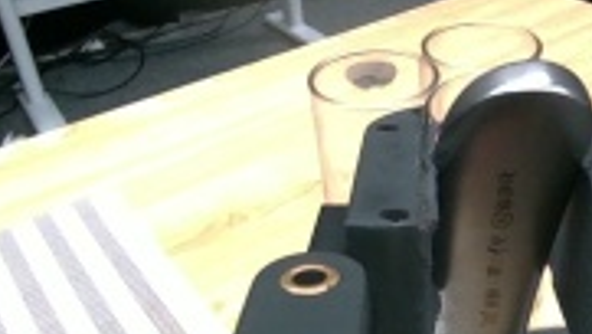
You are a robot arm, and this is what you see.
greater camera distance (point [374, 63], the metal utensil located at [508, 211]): point [374, 63]
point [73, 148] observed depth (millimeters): 527
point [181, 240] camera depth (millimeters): 429
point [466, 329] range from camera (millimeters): 108
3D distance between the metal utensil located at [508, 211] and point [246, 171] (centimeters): 39
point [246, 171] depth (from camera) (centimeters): 48
